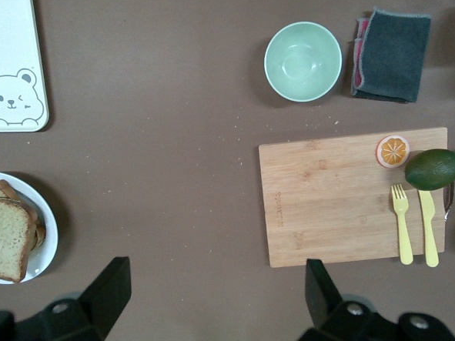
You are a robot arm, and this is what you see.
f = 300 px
1. Operator check: the blue bowl @ column 302, row 58 left or right of TCP?
1: left 2: right
2
2. Tell me how far into the scene the blue bowl @ column 302, row 58 sits, measured from the camera.
1: 49.7 centimeters 2: 478.5 centimeters 3: 105.7 centimeters 4: 224.9 centimeters
1
3. Are my fingertips within 60 centimeters of the wooden cutting board @ column 326, row 187?
1: Yes 2: No
1
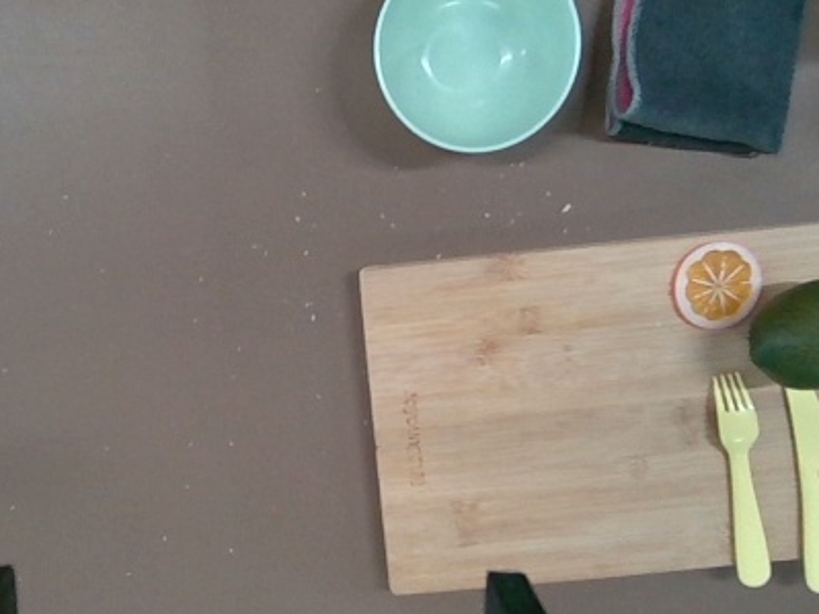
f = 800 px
4. Operator check: the wooden cutting board @ column 549, row 450 left or right of TCP?
1: left 2: right
2
5. Tell me how far into the scene the wooden cutting board @ column 549, row 450 sits, measured from the camera.
1: 54.7 centimeters 2: 110.3 centimeters 3: 27.2 centimeters
1
6. Are my fingertips within 90 centimeters of the blue bowl @ column 477, row 35?
1: No 2: Yes
2
